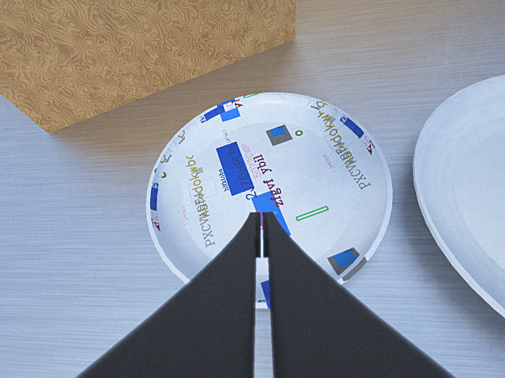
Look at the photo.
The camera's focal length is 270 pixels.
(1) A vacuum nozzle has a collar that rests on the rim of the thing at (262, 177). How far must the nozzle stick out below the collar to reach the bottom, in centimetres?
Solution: roughly 1.7 centimeters
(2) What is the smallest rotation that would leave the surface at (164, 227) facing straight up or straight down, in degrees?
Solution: roughly 35 degrees
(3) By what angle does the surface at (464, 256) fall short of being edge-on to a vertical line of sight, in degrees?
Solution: roughly 66 degrees
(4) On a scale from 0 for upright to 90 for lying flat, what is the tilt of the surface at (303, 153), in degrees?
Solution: roughly 90 degrees
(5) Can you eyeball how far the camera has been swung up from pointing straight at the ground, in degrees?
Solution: roughly 30 degrees
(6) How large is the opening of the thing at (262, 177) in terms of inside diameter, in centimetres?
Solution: roughly 19.5 centimeters
